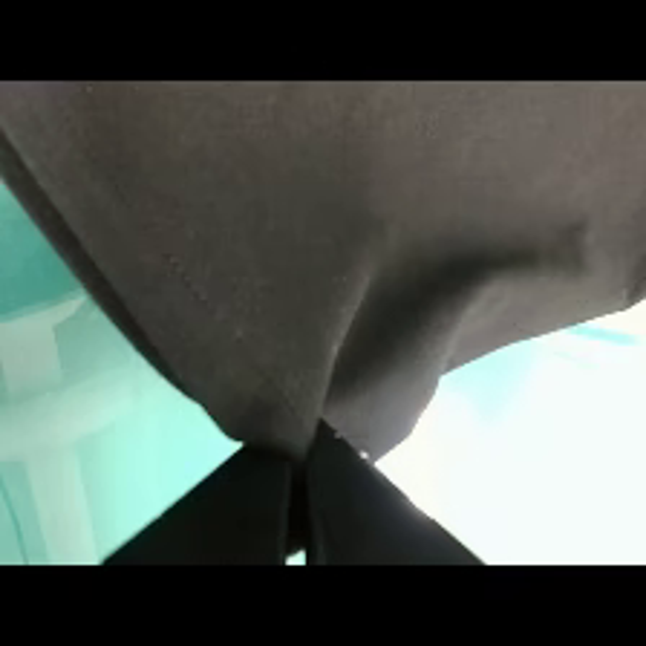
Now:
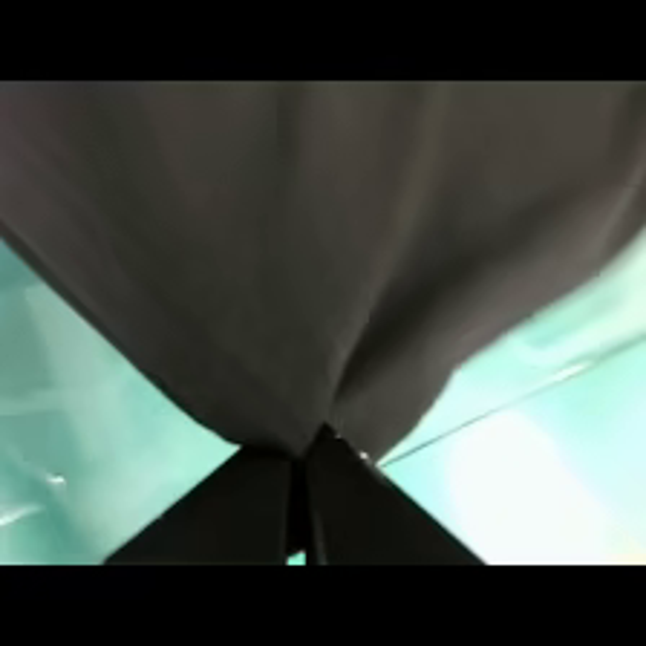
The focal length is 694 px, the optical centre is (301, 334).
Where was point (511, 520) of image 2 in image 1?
out of view
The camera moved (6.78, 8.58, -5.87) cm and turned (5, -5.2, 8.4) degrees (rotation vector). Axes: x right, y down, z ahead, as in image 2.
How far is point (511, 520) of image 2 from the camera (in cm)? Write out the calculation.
Match in image 1: out of view, so can't triangulate
Depth ≈ 45.5 cm
